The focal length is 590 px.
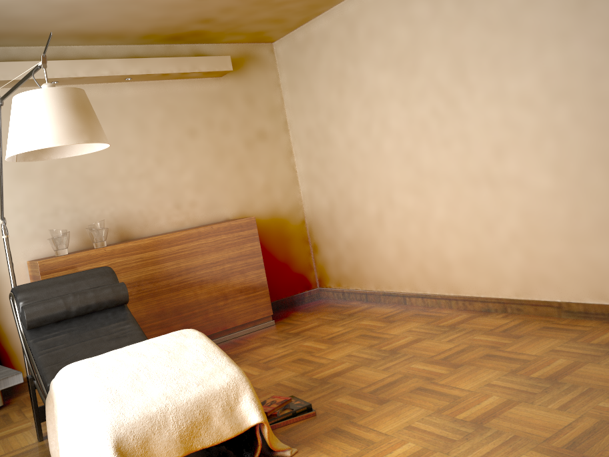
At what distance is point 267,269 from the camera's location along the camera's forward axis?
5.37m

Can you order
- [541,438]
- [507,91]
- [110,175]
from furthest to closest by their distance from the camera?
1. [110,175]
2. [507,91]
3. [541,438]

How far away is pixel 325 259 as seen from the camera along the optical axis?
5493mm

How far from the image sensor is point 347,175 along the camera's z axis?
5.01 meters

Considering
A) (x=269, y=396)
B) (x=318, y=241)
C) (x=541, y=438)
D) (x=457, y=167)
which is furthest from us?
(x=318, y=241)

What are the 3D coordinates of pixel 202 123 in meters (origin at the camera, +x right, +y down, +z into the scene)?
(-0.89, -0.92, 5.07)

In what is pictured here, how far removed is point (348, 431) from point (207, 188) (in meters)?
2.94

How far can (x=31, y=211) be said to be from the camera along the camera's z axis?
4.27 metres

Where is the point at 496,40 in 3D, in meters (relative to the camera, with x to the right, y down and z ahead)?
(1.19, -1.16, 3.58)

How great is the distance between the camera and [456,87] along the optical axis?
12.8 feet

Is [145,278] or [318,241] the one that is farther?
[318,241]

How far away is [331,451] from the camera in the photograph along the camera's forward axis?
2.43 m

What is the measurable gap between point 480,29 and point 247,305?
2.67 metres

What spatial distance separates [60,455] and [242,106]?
3549 mm

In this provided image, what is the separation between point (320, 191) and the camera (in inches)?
211

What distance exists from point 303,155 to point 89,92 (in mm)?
1963

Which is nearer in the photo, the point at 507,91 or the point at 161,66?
the point at 507,91

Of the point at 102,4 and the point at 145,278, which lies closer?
the point at 102,4

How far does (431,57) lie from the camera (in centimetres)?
401

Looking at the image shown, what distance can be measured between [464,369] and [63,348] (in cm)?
208

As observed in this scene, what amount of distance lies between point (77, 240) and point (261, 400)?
2.13 meters

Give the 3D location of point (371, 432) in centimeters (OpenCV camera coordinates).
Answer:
(28, 84, 253)

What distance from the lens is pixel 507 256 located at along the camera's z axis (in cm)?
385
